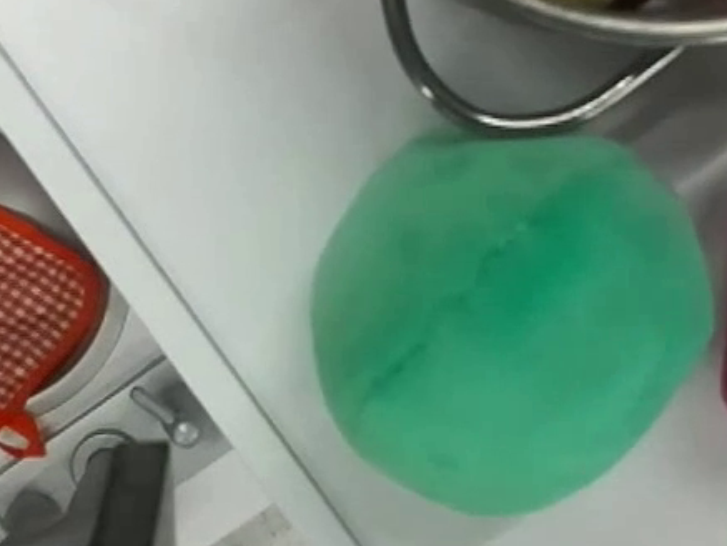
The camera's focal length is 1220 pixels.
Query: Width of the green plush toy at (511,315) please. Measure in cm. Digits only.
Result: 6
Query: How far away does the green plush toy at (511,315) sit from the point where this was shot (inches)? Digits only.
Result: 7
